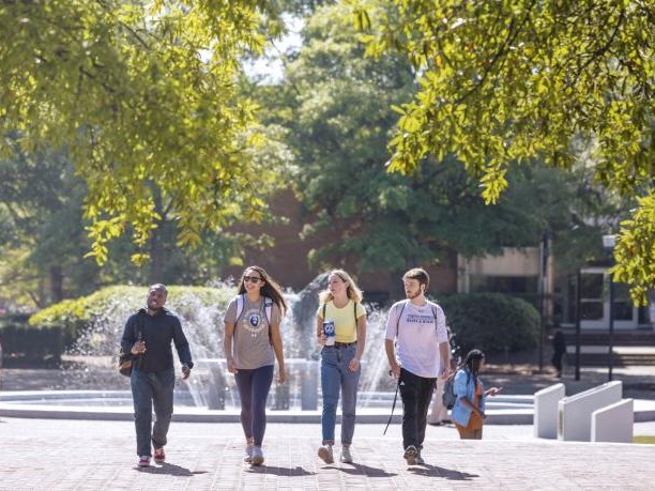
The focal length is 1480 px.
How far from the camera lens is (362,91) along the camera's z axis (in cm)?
4078

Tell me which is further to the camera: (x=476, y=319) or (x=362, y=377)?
(x=476, y=319)

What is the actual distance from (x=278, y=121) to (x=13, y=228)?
13492 millimetres

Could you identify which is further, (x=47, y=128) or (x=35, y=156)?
(x=35, y=156)

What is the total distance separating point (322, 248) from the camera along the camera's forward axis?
146ft

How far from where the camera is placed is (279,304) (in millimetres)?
12542

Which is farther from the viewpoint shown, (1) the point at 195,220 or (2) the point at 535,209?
(2) the point at 535,209

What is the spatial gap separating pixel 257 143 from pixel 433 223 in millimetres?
30206

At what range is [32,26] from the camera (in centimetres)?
914

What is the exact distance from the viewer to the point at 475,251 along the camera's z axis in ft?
138

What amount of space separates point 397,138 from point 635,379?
96.1 feet

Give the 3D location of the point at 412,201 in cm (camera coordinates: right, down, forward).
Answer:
(234, -121, 4061)

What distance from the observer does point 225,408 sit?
81.2 feet

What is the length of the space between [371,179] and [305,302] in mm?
5098

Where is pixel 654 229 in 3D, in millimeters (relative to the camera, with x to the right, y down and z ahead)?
(3016, -148, 13597)

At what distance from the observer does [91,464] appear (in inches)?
478

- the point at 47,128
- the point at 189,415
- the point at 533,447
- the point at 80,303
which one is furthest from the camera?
the point at 80,303

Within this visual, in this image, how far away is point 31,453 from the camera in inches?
518

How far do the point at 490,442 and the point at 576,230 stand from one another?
2851cm

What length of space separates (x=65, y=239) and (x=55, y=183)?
184 inches

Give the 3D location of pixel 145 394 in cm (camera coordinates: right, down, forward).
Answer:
(-153, 125, 1242)

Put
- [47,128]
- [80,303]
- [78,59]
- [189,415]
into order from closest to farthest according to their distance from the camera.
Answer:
[78,59] → [47,128] → [189,415] → [80,303]

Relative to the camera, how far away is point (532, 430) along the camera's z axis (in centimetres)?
2153
